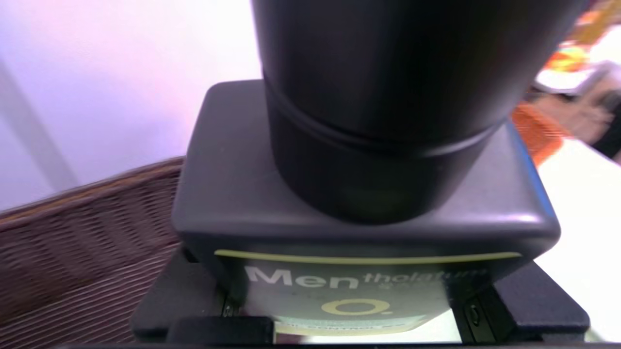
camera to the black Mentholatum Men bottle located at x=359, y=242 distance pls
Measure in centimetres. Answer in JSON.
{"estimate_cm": 7.6}

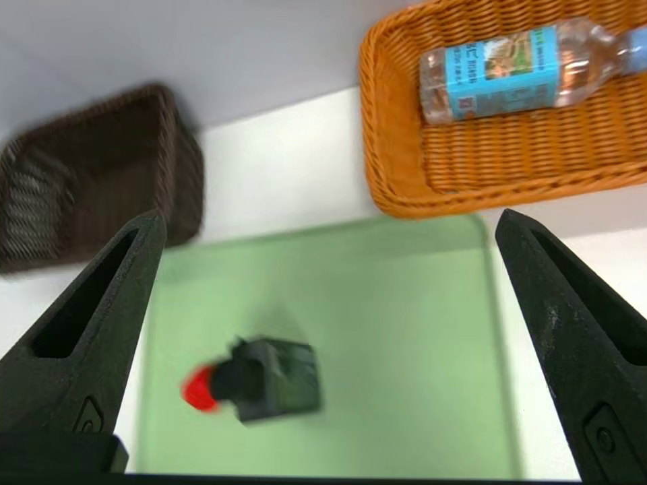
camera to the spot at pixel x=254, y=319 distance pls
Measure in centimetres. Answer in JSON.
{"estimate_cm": 46.5}

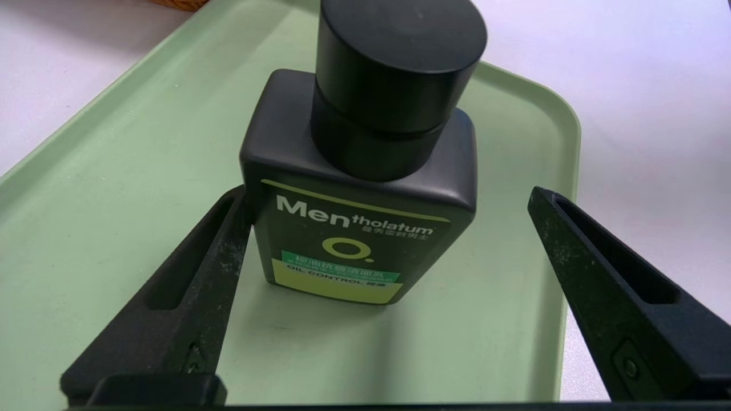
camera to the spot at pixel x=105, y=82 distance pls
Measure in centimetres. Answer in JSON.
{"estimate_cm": 21.9}

